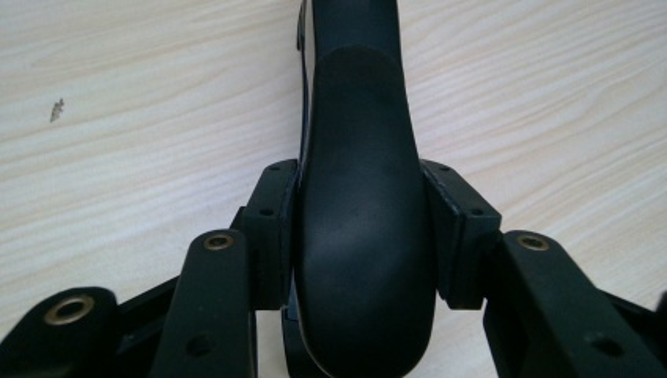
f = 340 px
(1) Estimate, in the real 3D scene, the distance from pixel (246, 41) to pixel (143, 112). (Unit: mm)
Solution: 80
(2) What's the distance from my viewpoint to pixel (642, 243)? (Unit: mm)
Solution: 191
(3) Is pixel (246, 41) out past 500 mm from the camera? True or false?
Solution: False.
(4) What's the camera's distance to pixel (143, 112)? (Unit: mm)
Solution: 202
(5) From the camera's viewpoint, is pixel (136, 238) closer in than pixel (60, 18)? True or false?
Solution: True.
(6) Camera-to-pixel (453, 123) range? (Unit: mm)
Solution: 213
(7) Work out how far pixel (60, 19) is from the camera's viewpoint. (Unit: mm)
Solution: 224
